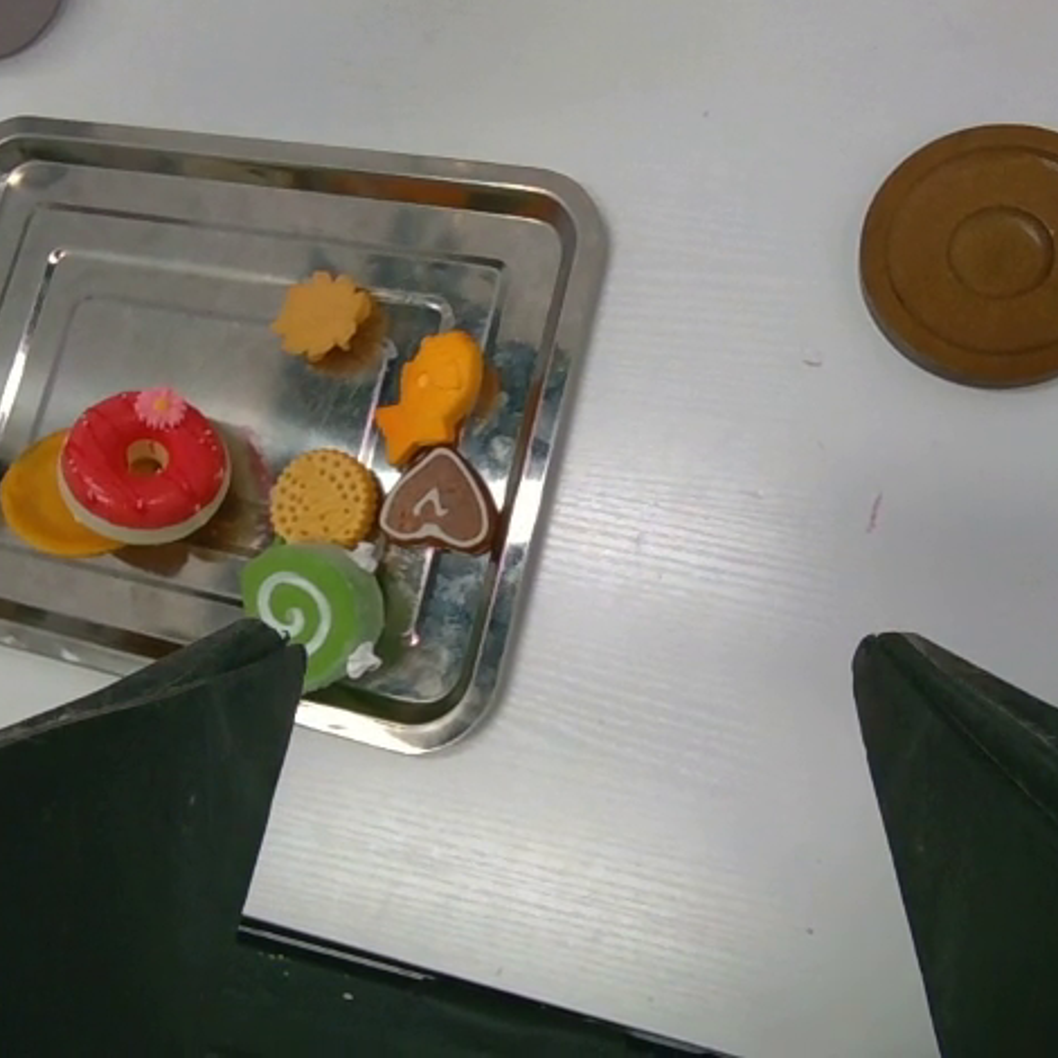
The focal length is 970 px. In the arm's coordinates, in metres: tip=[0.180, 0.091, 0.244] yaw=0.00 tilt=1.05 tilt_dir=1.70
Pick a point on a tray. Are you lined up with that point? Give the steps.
Tray: pixel (129, 237)
Where the gripper would land if it went straight down: (707, 658)
Error right in the image ≈ -0.284 m
Error up in the image ≈ 0.204 m
Image right, in the arm's axes = (cos(yaw), sin(yaw)) = (cos(0.00), sin(0.00)) = (1.000, 0.000)
Image up, in the arm's axes = (-sin(yaw), cos(yaw)) = (0.000, 1.000)
Move = error right · image right + error up · image up = -0.284 · (1.000, 0.000) + 0.204 · (0.000, 1.000) = (-0.284, 0.204) m
Target = tip + move = (0.180, 0.091) + (-0.284, 0.204) = (-0.104, 0.295) m
Distance to move = √((-0.284)² + 0.204²) = 0.350 m
Lined up (within 0.02 m)? 0.350 ≥ 0.02, so no
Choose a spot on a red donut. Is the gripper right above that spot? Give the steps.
Red donut: pixel (142, 455)
Where the gripper would land if it went straight down: (707, 658)
Error right in the image ≈ -0.242 m
Error up in the image ≈ 0.085 m
Image right, in the arm's axes = (cos(yaw), sin(yaw)) = (cos(0.00), sin(0.00)) = (1.000, 0.000)
Image up, in the arm's axes = (-sin(yaw), cos(yaw)) = (0.000, 1.000)
Move = error right · image right + error up · image up = -0.242 · (1.000, 0.000) + 0.085 · (0.000, 1.000) = (-0.242, 0.085) m
Target = tip + move = (0.180, 0.091) + (-0.242, 0.085) = (-0.062, 0.176) m
Distance to move = √((-0.242)² + 0.085²) = 0.256 m
Lined up (within 0.02 m)? 0.256 ≥ 0.02, so no
